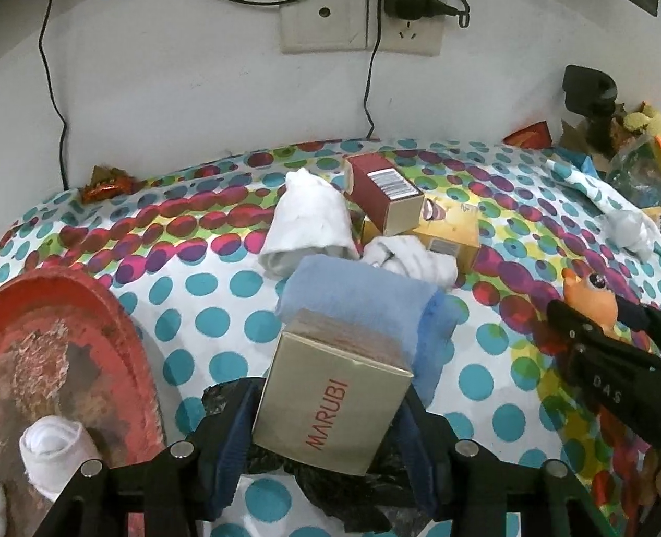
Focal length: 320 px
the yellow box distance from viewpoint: 21.8 cm
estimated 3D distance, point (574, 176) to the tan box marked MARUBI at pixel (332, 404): 39.7 cm
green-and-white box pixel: not in the image
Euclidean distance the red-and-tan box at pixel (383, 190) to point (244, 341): 12.9 cm
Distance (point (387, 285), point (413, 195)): 6.8 cm
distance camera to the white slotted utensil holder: not in this picture
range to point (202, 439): 7.1 cm
